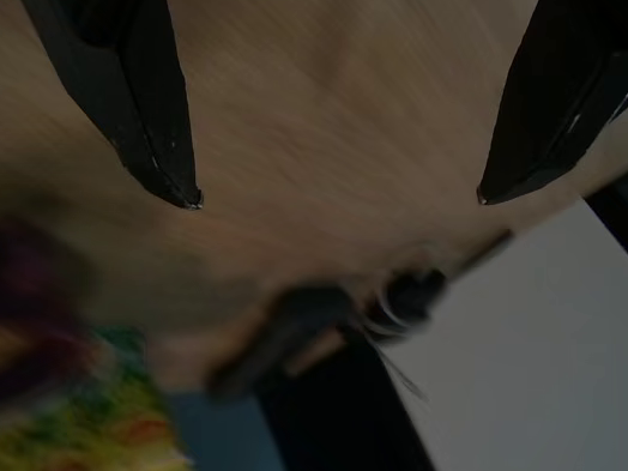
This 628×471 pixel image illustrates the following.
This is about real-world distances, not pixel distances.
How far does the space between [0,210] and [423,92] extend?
8.52 inches

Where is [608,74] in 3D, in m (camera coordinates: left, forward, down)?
(-0.044, 0.072, -0.024)

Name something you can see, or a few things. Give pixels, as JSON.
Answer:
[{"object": "cups", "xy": [4, 302]}]

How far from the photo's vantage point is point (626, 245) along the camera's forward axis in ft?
1.960

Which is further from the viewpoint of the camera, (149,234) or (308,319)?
(308,319)

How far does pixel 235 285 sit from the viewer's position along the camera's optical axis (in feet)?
1.288

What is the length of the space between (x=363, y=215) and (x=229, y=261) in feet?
0.355

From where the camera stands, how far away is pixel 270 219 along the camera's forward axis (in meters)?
0.318

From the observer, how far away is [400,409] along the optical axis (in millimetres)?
703

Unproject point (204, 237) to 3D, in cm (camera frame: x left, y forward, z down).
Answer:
(7.1, 30.4, 0.2)

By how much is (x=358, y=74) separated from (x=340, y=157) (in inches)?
2.54

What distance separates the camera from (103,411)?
0.285 m

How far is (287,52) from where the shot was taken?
196 millimetres

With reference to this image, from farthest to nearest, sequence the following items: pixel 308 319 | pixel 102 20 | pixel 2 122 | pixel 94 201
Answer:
pixel 308 319 → pixel 94 201 → pixel 2 122 → pixel 102 20

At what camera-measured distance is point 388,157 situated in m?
0.305

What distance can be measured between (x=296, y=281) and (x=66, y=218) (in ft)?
0.782

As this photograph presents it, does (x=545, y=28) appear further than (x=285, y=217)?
No

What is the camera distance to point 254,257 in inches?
14.09
